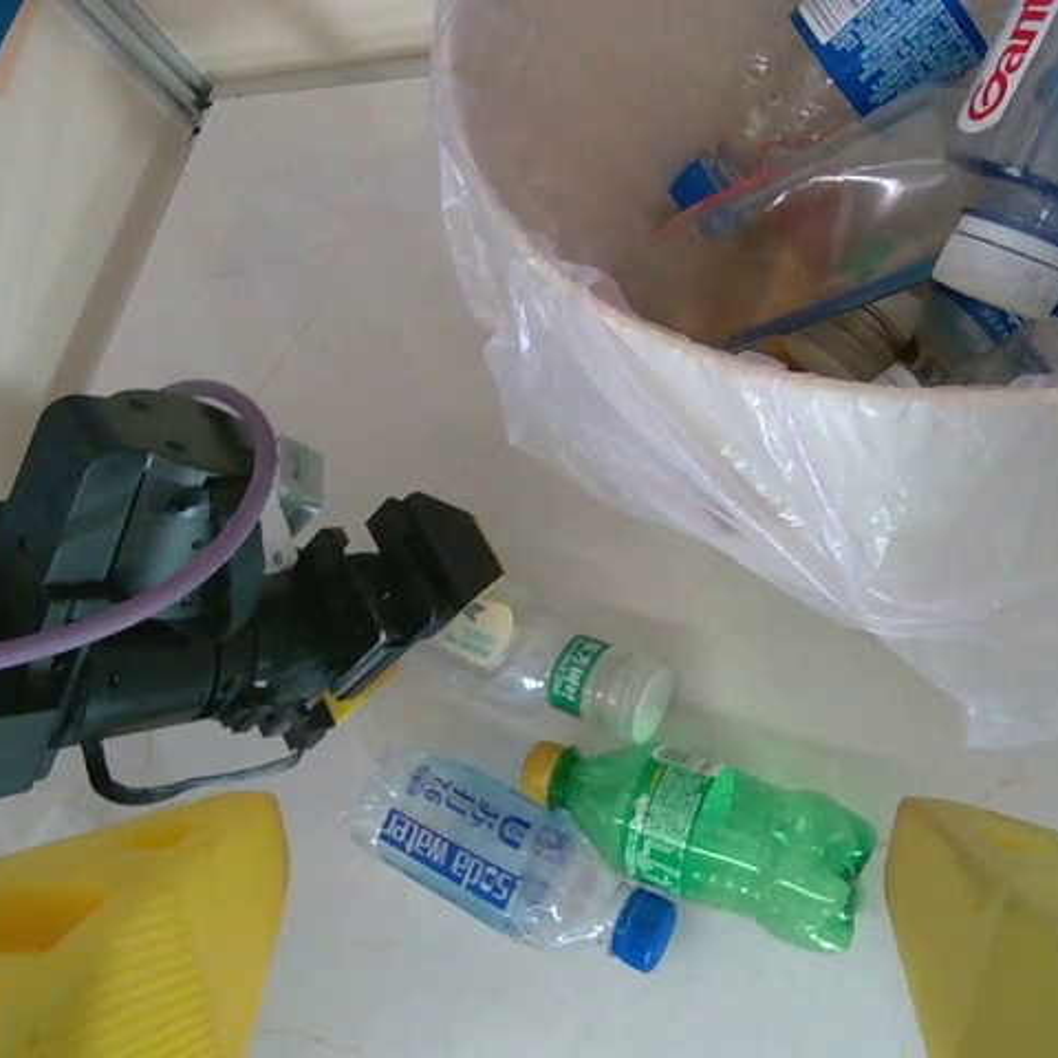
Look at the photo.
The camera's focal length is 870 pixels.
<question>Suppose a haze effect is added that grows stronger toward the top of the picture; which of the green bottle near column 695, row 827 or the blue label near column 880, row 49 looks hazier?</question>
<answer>the blue label</answer>
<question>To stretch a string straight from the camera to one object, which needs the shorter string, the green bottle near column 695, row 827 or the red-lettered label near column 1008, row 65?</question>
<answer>the red-lettered label</answer>
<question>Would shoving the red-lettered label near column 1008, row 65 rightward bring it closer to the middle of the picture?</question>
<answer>no</answer>
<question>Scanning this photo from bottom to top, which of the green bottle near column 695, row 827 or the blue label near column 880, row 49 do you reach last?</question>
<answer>the blue label</answer>
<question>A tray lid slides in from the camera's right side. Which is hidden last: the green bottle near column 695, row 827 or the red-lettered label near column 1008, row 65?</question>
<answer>the green bottle</answer>
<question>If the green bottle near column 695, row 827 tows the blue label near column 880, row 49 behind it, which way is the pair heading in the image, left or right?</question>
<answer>left</answer>
